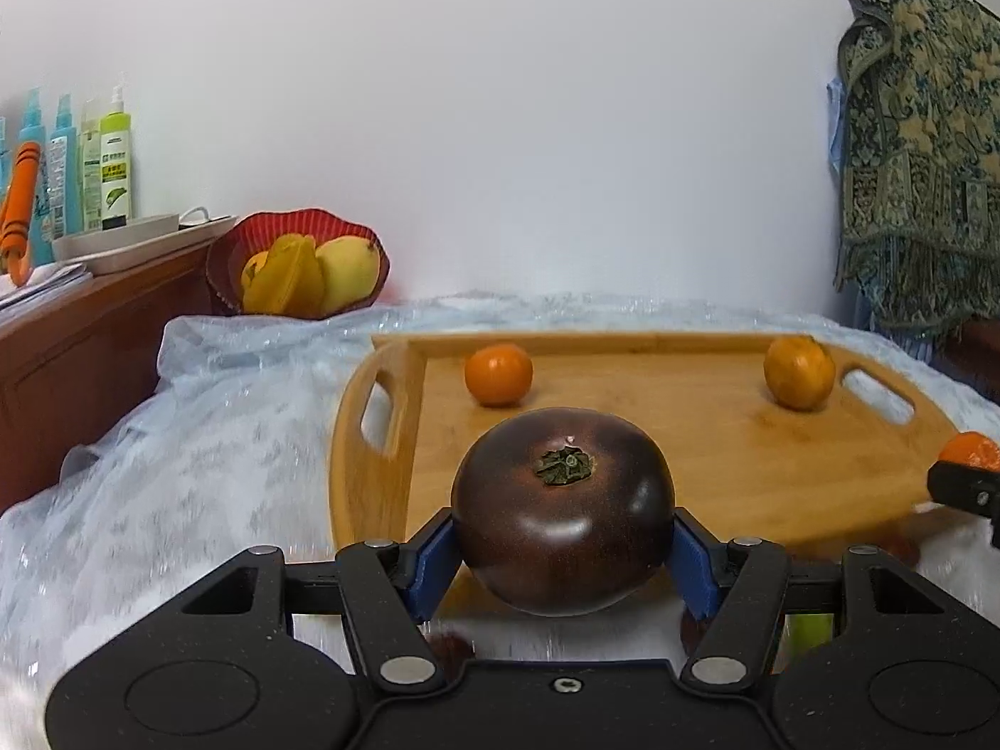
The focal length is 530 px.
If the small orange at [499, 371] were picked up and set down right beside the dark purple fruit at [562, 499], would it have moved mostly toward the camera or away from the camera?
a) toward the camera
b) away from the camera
a
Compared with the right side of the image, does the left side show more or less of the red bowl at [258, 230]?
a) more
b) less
a
